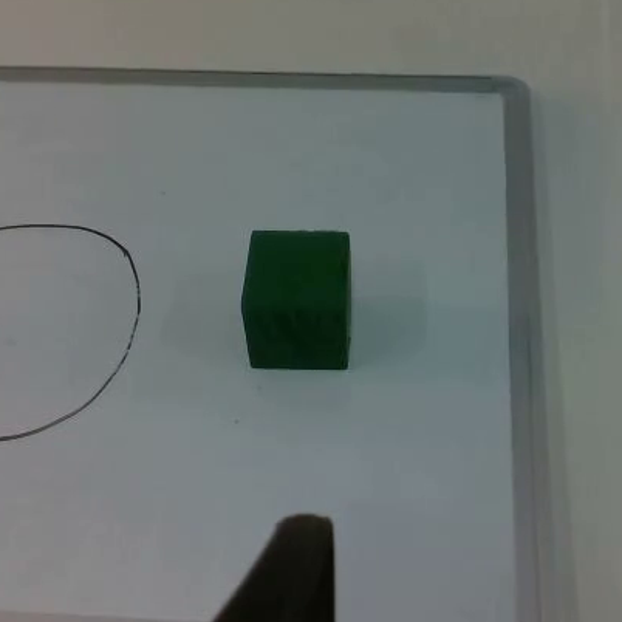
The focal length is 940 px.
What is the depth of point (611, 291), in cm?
50.4
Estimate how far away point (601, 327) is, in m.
0.49
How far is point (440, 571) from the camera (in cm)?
40.2
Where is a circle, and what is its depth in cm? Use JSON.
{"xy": [6, 331], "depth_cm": 49.7}
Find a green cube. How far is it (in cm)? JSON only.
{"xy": [296, 302], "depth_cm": 43.4}
